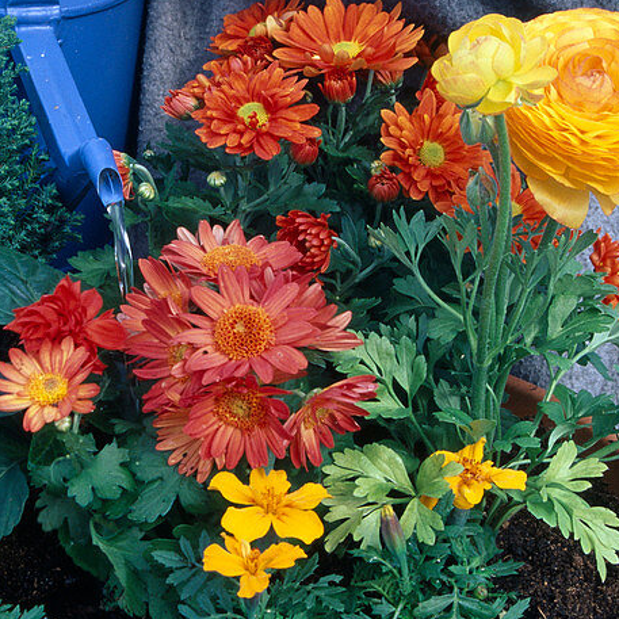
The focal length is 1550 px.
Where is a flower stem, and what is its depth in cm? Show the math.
Position in the image: (493, 270)
Opposite edges: (478, 416), (501, 115)
Span in the image = √((501 - 478)² + (416 - 115)²) = 302 px
True span ≈ 13.6 cm
Distance from the camera = focal length × true span / span in the image = 1550 × 13.6 / 302 = 69.8 cm
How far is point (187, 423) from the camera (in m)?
0.673
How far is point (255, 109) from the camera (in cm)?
77.4
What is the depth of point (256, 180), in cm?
85.4
